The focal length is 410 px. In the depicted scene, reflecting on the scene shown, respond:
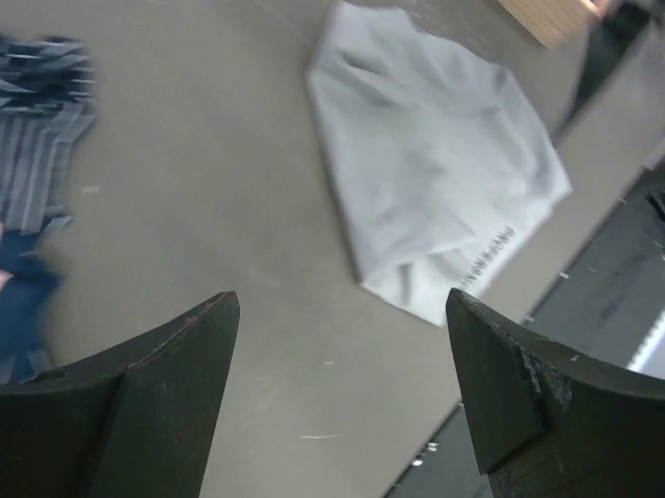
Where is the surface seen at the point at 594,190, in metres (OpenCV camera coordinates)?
(0.238, -0.055, 0.372)

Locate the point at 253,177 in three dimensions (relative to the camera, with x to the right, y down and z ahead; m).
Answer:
(-0.056, -0.047, 0.266)

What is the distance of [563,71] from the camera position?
0.36 meters

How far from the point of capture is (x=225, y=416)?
0.26m

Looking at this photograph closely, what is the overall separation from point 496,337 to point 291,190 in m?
0.20

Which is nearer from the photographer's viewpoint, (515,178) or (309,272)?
(309,272)

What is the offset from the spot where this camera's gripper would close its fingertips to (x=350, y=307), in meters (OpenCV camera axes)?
(0.008, 0.022, 0.138)

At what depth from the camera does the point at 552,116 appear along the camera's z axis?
0.36 m

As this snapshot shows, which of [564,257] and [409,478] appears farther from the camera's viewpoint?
[564,257]

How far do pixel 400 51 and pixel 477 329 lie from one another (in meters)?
0.26

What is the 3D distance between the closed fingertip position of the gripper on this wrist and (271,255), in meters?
0.13

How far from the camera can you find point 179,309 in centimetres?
24.9

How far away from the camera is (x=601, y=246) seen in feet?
1.22

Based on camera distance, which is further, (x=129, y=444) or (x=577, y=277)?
(x=577, y=277)

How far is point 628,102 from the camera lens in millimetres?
390

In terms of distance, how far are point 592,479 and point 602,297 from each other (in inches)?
14.21

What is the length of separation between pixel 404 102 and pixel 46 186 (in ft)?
0.78

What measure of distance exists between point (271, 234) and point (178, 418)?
17.9 centimetres

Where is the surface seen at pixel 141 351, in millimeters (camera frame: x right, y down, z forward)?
(-44, 23, 91)

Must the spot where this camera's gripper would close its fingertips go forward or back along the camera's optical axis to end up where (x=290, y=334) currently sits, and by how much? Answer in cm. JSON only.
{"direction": "forward", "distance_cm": 12.3}

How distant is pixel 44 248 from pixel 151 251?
2.18 inches

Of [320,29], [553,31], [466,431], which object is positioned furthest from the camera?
[553,31]

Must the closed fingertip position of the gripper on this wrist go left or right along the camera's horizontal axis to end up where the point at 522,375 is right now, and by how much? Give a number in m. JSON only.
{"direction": "right", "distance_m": 0.038}

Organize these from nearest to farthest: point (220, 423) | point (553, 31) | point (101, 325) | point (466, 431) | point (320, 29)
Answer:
point (101, 325) < point (220, 423) < point (320, 29) < point (466, 431) < point (553, 31)

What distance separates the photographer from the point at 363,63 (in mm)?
294

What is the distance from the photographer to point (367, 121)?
295 millimetres

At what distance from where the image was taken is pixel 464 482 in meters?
0.31
